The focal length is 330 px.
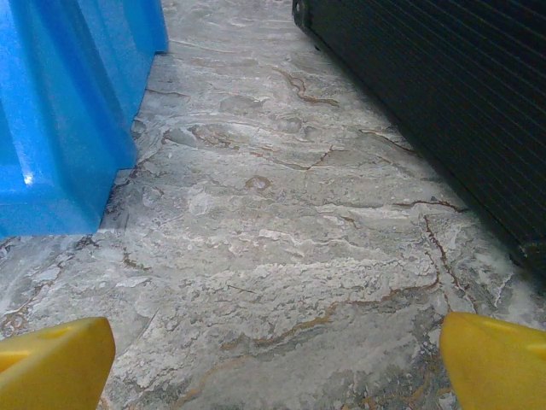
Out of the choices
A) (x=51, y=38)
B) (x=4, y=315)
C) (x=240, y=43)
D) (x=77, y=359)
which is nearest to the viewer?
(x=77, y=359)

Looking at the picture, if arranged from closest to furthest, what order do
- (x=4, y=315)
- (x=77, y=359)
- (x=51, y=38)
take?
(x=77, y=359) → (x=51, y=38) → (x=4, y=315)

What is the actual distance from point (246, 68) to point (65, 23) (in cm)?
16.0

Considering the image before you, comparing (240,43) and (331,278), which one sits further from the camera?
(240,43)

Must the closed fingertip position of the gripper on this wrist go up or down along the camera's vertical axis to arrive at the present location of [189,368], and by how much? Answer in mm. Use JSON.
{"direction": "down", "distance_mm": 33}

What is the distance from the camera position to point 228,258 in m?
0.17

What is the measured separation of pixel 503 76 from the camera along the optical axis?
0.14m

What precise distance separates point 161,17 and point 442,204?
0.836ft

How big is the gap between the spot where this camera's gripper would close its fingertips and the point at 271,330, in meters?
0.06

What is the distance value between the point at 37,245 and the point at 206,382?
0.12 metres

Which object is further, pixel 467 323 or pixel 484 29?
pixel 484 29

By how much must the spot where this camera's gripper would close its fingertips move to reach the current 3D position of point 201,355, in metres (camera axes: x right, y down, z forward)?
(-0.032, 0.029, 0.048)

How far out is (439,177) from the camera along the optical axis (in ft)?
0.67

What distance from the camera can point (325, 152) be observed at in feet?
0.71

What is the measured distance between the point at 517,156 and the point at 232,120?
167mm

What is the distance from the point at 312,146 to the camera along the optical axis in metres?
0.22

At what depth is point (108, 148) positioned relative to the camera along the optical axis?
0.18 metres

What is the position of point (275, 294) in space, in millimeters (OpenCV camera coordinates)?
(1, 42, 158)

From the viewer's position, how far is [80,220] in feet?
0.50

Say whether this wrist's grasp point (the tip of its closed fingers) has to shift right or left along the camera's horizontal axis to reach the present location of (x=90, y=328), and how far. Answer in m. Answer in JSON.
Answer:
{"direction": "left", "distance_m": 0.048}

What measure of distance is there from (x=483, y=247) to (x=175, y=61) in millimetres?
262

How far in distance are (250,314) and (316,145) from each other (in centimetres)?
11.8

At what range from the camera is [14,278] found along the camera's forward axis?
0.528ft

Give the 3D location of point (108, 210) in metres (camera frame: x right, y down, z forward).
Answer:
(-0.093, 0.003, 0.186)

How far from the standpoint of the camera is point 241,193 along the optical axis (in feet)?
0.64

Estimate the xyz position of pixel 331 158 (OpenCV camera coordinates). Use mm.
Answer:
(36, -30, 212)
